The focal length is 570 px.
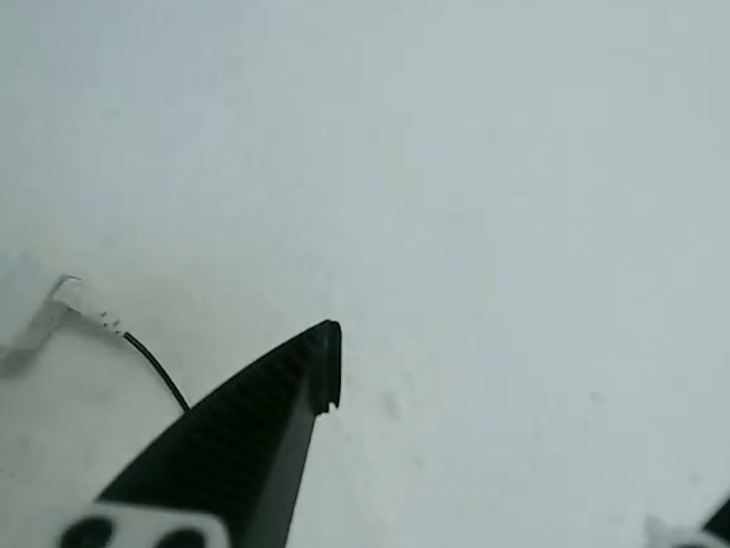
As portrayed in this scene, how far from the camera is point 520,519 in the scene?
29.4 cm

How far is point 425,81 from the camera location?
32.6 centimetres

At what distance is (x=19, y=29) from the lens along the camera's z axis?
347 millimetres

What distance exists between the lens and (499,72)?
12.75 inches

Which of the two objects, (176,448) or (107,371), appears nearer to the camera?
(176,448)

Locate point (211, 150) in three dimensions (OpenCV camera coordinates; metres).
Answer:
(-0.088, -0.070, 0.328)

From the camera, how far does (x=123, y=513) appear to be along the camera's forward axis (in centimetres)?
7.7

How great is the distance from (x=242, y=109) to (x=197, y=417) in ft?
0.86

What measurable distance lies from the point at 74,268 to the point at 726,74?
0.38 meters

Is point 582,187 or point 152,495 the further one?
point 582,187

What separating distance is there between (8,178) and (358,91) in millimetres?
207

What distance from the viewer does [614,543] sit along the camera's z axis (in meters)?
0.29

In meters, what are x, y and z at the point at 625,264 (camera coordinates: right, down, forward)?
(0.141, -0.005, 0.308)

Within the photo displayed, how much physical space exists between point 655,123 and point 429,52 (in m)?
0.13

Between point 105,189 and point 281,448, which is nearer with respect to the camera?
point 281,448

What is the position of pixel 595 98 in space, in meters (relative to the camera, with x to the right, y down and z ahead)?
(0.129, -0.099, 0.319)

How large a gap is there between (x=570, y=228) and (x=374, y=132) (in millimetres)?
122

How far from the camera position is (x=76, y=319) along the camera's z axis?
0.32 m

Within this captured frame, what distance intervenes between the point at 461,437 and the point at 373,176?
0.490ft

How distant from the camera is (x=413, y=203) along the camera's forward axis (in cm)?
31.8

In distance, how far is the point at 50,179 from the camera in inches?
13.07
